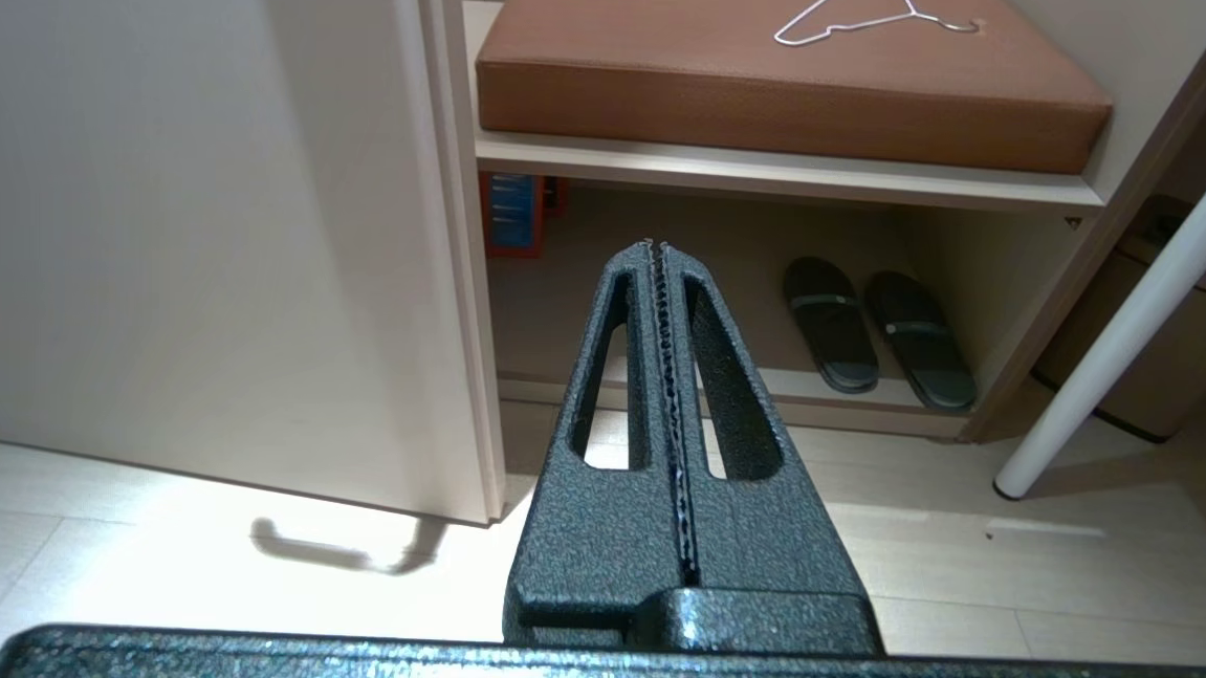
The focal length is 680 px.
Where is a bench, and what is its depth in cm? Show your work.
Location: (784, 71)
Edges: (490, 33), (1091, 79)
Size in the image = sqrt((1091 - 490)**2 + (79 - 33)**2) = 603 px
Physical size ~ 65.6 cm
Depth = focal length * physical size / size in the image = 680 * 65.6 / 603 = 74.0 cm
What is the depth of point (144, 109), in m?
0.538
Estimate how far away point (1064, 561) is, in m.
0.861
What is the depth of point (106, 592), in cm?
81.3
